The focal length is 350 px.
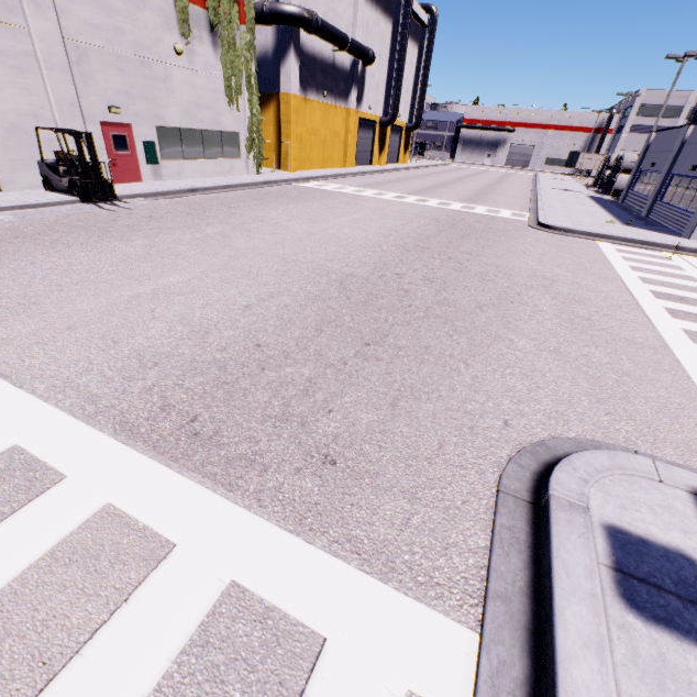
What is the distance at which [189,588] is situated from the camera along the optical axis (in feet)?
8.65

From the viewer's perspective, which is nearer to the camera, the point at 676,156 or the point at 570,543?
the point at 570,543

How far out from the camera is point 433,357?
19.0ft

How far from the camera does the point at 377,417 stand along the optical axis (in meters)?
4.44

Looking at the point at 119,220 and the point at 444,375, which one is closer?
the point at 444,375

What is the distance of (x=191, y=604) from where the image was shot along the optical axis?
2552 millimetres

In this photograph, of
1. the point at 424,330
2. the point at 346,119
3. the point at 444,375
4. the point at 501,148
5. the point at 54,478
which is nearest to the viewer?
the point at 54,478

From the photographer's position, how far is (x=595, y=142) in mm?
72845

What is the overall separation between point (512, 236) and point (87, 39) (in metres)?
18.4

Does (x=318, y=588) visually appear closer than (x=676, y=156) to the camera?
Yes

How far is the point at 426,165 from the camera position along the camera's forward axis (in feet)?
173

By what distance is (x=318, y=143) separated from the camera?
30171 millimetres

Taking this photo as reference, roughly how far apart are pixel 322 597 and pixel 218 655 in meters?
0.76

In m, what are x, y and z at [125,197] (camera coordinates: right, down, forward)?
(-8.92, -6.06, 14.06)

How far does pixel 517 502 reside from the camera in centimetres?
345

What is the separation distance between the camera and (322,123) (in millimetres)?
29922

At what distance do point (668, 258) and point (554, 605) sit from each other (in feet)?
53.8

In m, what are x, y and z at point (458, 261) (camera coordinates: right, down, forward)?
(3.40, -2.70, 10.85)

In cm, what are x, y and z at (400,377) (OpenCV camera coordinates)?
(77, 43, 523)

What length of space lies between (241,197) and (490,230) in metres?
11.9

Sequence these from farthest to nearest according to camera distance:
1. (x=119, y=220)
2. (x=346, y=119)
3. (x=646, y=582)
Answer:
(x=346, y=119)
(x=119, y=220)
(x=646, y=582)

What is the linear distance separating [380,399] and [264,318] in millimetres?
2923

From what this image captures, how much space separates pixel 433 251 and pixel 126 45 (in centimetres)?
1568
